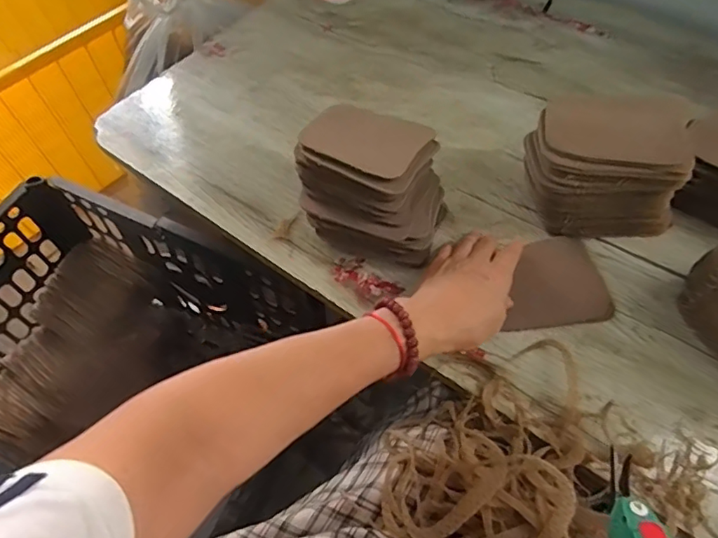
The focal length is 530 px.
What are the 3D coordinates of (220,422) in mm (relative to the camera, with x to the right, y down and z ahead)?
(-82, 91, 317)

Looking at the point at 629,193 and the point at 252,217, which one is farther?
the point at 252,217

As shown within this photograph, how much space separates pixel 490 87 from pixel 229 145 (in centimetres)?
33.2

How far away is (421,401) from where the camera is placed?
0.549 m

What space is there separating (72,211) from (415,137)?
54.8 cm

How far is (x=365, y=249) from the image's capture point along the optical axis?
539 mm

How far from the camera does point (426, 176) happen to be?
20.64 inches

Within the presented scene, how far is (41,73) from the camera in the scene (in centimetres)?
103.7

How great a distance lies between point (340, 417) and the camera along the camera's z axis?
96.5 centimetres

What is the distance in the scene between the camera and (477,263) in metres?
0.459

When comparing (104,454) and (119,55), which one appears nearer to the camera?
(104,454)

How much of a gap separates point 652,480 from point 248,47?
0.687 meters

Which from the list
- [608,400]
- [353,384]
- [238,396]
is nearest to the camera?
[238,396]

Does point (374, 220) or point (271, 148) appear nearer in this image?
point (374, 220)

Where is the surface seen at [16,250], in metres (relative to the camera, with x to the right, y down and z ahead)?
(-0.480, -0.026, 0.748)

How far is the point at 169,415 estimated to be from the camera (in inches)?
11.98

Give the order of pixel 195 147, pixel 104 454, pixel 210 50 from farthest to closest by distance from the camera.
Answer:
pixel 210 50
pixel 195 147
pixel 104 454

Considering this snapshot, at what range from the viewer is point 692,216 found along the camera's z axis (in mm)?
545

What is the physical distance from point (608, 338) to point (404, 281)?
0.625 ft

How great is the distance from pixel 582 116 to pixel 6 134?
1.092m

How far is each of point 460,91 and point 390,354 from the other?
0.419 m

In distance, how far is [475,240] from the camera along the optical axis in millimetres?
501

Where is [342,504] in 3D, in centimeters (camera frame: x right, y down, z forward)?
(-1.3, 18.5, 41.8)
